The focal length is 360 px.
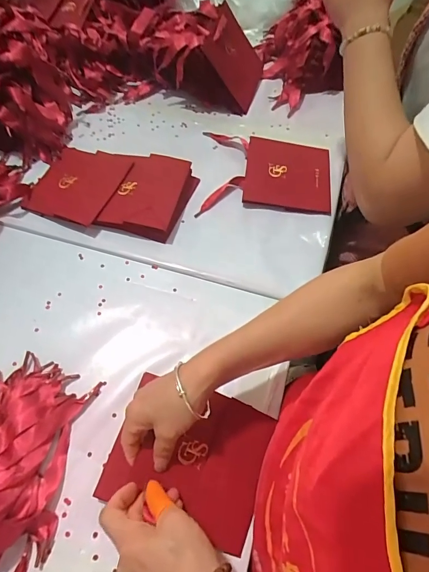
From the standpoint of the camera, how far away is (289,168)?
0.60m

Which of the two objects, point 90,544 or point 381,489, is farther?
point 90,544

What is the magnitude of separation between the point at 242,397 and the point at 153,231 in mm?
267

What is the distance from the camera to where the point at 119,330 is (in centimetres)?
48.9

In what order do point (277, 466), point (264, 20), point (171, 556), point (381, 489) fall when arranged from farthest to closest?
point (264, 20)
point (277, 466)
point (171, 556)
point (381, 489)

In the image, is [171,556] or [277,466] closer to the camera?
[171,556]

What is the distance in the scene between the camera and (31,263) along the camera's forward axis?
1.749ft

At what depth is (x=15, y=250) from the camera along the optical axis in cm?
54.7

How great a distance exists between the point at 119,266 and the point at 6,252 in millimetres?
178

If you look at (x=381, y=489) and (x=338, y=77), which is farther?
(x=338, y=77)

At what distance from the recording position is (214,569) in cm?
27.0

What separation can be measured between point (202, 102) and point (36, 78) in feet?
0.94

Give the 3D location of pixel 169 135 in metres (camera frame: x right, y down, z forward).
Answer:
(-0.082, -0.275, 0.656)

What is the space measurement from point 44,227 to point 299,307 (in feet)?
1.39

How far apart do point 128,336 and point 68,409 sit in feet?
0.37

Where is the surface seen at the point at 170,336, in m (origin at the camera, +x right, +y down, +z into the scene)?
(-0.060, 0.068, 0.487)

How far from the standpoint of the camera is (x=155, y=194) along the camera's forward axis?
55.4 cm

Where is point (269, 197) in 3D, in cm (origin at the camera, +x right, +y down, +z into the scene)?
(8.6, -13.9, 56.7)

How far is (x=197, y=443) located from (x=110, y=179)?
417mm

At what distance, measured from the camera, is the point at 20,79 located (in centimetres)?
58.9

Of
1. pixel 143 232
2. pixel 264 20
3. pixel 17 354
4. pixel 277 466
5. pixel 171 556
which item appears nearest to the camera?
pixel 171 556

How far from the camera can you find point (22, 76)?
589 mm

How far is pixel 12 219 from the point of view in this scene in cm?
56.9
